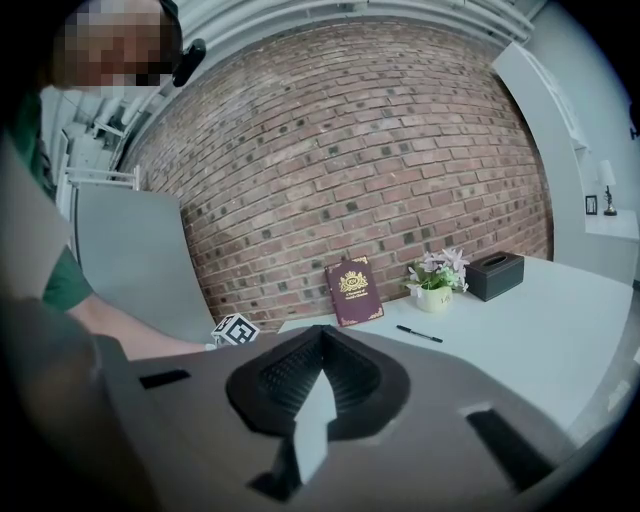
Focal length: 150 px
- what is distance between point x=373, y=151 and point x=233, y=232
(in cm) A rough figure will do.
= 69
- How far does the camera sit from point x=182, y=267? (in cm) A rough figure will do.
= 55
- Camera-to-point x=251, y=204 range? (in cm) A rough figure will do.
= 60
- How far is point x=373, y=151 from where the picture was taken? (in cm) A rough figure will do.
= 51
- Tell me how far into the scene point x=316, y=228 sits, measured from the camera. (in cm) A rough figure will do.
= 58
